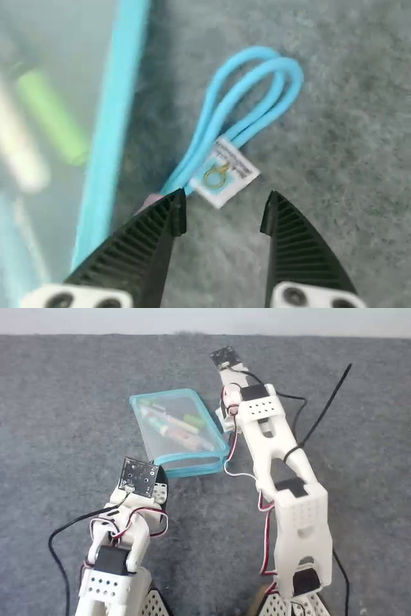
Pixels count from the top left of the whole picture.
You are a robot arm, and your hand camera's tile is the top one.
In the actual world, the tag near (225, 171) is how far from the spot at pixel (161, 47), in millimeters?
From the tag near (225, 171) to the spot at pixel (161, 47) it is 80 mm.

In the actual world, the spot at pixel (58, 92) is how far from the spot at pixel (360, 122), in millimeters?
From the spot at pixel (58, 92) to the spot at pixel (360, 122) it is 176 mm.

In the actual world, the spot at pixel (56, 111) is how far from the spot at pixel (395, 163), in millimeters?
From the spot at pixel (56, 111) to the spot at pixel (395, 163) it is 200 mm.

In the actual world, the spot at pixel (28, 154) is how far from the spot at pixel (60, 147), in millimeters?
From the spot at pixel (28, 154) to the spot at pixel (60, 147) it is 18 mm.

